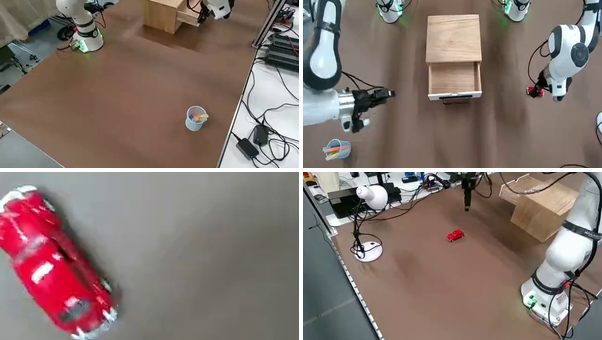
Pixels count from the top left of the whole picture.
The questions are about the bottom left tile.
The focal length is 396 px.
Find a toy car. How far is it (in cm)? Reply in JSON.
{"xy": [53, 267], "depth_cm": 26.1}
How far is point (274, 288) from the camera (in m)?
0.283
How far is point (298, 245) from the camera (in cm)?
27.6
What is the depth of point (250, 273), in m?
0.282
